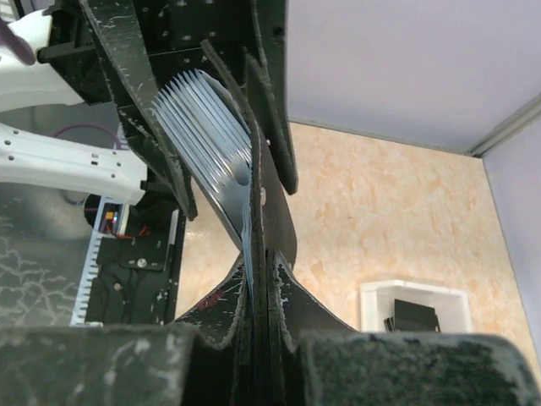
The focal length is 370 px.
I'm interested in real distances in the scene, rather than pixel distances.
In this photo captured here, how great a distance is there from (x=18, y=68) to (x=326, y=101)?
631 millimetres

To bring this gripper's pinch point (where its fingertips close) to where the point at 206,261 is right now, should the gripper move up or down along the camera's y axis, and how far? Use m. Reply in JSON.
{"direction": "down", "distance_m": 0.078}

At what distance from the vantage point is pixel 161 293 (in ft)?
1.88

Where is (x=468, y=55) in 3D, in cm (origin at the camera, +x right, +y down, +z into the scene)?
(38.4, -28.6, 70.1)

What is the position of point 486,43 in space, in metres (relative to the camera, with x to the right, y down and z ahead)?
(0.404, -0.298, 0.675)

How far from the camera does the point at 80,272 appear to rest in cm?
55.2

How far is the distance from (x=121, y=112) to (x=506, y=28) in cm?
72.2

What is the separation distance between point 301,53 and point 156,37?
0.56 metres

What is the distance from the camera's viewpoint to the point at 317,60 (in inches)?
28.13

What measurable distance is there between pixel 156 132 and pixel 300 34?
57.6 centimetres

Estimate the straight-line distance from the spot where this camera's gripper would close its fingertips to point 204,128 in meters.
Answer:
0.06

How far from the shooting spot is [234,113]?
0.16 m

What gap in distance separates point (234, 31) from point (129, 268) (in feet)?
1.53

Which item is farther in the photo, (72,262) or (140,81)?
(72,262)

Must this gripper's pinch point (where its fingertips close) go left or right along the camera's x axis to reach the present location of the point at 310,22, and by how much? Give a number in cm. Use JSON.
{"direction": "right", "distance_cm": 7.4}

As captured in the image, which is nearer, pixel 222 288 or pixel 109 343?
pixel 109 343

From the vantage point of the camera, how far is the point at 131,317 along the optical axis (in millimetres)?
545

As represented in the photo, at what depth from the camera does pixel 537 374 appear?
70.0 centimetres

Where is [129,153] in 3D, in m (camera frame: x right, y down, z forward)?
(-0.189, -0.066, 0.492)

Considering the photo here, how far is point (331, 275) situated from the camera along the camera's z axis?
0.67 meters

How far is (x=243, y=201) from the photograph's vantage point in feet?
0.46

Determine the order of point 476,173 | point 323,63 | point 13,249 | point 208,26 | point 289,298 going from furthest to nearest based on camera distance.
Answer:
point 476,173
point 323,63
point 13,249
point 208,26
point 289,298

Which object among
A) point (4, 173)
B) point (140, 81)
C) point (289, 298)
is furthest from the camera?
point (4, 173)

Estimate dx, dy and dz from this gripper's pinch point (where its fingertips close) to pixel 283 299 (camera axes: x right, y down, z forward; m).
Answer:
(0.006, 0.003, -0.057)

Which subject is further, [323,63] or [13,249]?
[323,63]

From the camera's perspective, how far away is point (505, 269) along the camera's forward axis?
787mm

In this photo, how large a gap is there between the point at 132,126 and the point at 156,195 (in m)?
0.31
